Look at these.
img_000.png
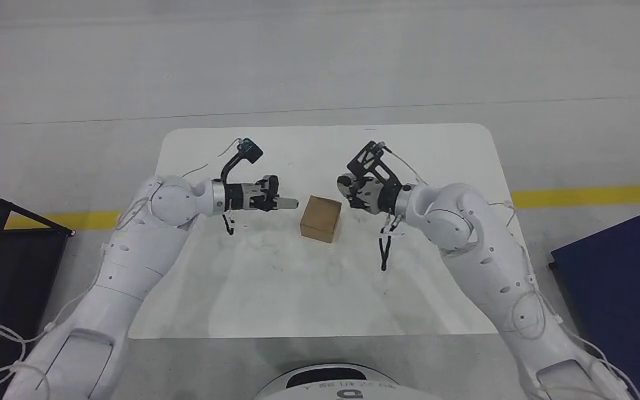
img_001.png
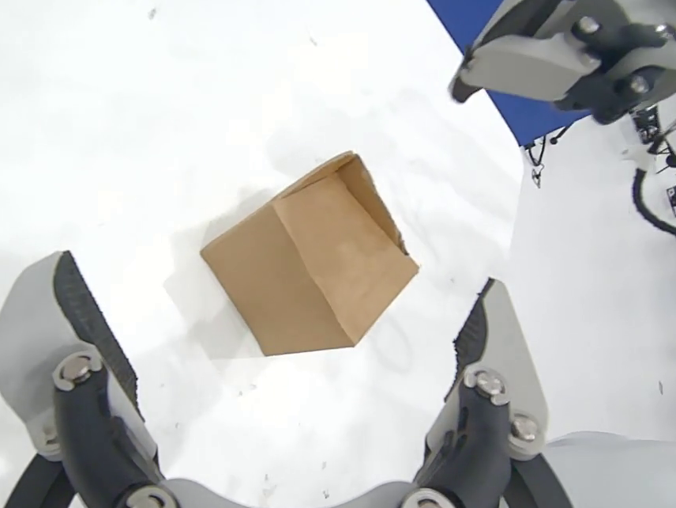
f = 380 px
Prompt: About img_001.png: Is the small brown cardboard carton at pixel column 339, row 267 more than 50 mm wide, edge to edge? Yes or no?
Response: Yes

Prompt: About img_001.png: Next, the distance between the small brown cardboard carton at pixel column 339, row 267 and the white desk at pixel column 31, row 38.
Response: ~215 mm

